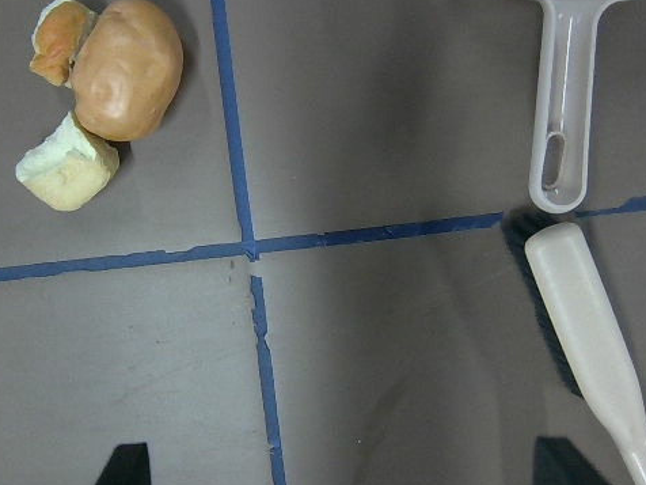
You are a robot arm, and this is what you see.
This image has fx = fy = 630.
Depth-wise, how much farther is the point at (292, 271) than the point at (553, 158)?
0.067m
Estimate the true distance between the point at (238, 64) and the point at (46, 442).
0.325m
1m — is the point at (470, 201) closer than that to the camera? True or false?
True
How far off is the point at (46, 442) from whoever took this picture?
0.484m
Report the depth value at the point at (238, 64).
0.441m
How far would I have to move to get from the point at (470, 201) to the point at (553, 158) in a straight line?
0.076m
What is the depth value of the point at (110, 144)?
0.447m
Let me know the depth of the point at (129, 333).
0.471m
